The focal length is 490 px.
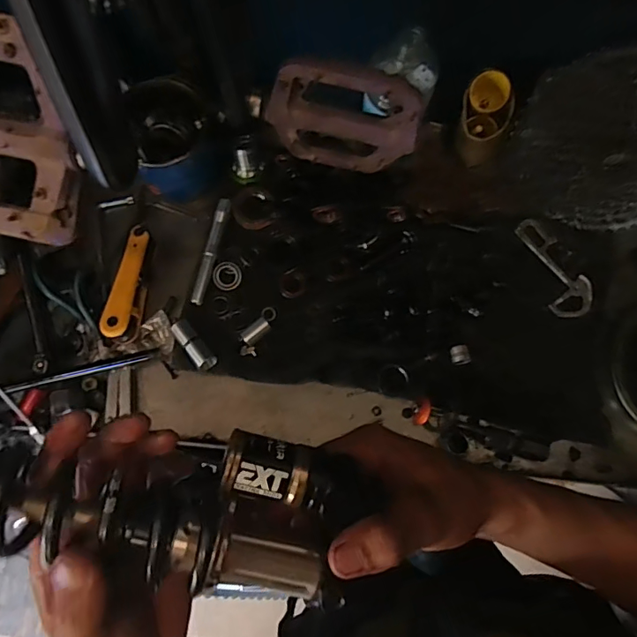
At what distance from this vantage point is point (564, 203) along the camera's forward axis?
56.3 centimetres

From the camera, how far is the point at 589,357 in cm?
54.3

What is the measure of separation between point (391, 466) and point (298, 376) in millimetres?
259

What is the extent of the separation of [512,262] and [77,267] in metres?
0.50

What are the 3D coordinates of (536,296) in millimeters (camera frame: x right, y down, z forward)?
(248, -26, 562)

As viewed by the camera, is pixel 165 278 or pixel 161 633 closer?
pixel 161 633

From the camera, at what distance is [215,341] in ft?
1.78

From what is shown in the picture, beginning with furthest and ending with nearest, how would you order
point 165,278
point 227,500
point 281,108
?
point 165,278 > point 281,108 > point 227,500

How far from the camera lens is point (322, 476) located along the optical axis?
26.0cm

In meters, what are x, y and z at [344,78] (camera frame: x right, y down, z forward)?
(0.015, -0.135, 0.278)

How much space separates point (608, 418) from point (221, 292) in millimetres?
444

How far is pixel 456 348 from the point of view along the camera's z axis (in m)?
0.53

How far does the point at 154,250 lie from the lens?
578 mm

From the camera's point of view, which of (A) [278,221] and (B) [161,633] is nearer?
(B) [161,633]

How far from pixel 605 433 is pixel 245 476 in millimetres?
444

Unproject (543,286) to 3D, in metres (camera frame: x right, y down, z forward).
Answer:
(0.259, -0.037, 0.568)

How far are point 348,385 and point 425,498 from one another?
27.3 centimetres

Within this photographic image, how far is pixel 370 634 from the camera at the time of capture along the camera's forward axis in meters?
0.36

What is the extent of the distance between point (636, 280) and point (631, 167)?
5.76 inches

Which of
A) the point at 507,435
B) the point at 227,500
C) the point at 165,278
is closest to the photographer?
the point at 227,500

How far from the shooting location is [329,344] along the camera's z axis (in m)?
0.55

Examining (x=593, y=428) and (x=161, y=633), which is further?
(x=593, y=428)

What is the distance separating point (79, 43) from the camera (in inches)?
7.80
